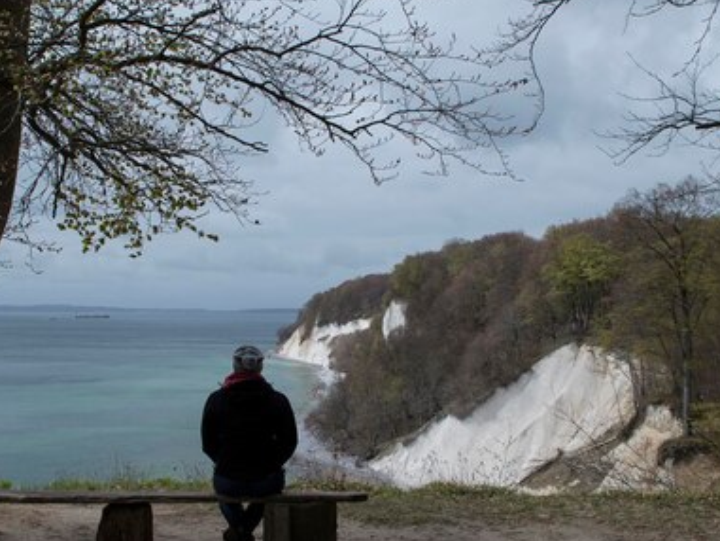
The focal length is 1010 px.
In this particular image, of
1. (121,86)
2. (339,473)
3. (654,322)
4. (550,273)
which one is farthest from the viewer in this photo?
(550,273)

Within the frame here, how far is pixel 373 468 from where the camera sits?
58464 mm

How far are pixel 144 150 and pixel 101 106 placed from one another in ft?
1.59

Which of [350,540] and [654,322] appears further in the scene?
[654,322]

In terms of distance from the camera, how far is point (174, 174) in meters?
7.70

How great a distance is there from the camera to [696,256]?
4176cm

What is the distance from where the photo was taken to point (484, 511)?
1011cm

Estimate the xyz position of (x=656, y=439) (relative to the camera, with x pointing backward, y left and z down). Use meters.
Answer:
(-42.72, -12.30, 7.02)

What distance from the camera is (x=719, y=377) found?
135 feet

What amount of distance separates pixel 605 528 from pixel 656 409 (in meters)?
37.0

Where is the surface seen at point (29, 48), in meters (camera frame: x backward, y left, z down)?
(-7.16, 2.38, -1.60)

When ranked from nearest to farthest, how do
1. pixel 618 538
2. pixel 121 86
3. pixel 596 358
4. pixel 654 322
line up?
pixel 121 86 → pixel 618 538 → pixel 654 322 → pixel 596 358

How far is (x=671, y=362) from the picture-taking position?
1691 inches

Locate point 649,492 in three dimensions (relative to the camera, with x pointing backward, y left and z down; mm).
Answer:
(-11365, -3187, 2453)

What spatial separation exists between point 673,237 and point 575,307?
65.5ft

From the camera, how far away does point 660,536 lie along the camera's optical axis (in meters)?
9.02

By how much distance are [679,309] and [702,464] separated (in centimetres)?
757

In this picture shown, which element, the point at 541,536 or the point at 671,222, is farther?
the point at 671,222

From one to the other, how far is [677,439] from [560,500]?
100 ft

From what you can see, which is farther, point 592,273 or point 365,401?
point 365,401

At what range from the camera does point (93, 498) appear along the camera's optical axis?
6.77m

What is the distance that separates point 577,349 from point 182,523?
49.2m

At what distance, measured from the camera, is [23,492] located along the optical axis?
7018 mm
